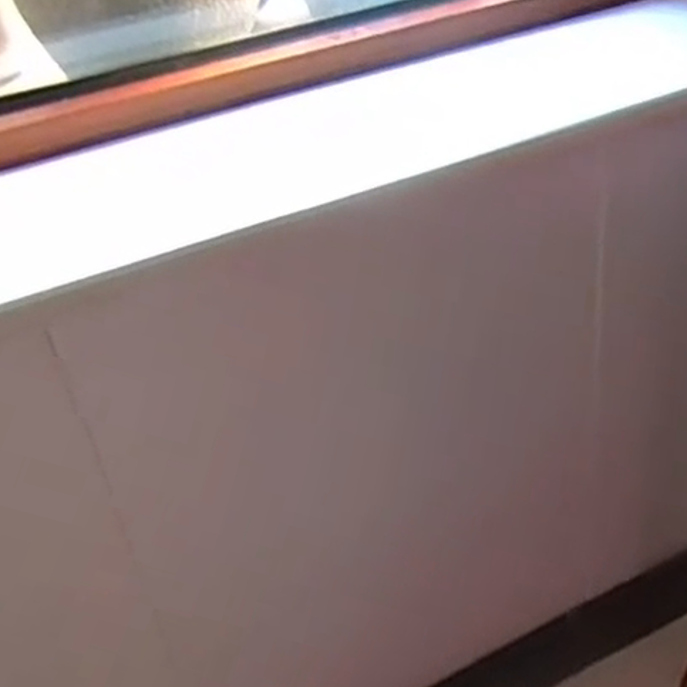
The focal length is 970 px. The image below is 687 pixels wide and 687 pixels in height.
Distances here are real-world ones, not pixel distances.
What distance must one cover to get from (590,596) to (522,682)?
0.108 meters

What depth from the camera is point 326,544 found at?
92.5 centimetres

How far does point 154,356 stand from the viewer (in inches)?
26.70

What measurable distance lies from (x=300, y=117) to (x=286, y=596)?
0.447 meters

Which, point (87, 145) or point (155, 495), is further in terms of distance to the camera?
point (155, 495)

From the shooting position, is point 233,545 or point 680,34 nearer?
point 680,34

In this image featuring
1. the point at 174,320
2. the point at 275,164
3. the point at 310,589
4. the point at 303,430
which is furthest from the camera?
the point at 310,589

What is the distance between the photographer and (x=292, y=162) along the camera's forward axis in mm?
735

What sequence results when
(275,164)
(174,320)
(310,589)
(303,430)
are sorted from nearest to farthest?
(174,320)
(275,164)
(303,430)
(310,589)

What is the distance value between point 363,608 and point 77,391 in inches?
16.84

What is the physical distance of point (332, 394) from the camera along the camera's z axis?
828mm

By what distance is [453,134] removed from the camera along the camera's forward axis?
29.84 inches

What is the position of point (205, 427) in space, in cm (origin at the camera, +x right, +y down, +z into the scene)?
(-10.6, 6.3, 78.0)

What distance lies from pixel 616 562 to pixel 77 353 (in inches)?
24.51

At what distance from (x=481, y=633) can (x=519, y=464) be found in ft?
0.624

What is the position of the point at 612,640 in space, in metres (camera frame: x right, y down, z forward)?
(0.276, 0.301, 1.018)

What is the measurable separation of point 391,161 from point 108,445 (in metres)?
0.297

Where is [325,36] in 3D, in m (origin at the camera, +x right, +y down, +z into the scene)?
(-0.014, -0.225, 0.697)

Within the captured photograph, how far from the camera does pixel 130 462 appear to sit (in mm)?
752

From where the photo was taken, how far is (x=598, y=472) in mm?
948

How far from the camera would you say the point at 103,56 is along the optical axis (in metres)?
0.706

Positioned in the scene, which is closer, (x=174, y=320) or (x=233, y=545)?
(x=174, y=320)

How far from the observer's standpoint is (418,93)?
2.431ft
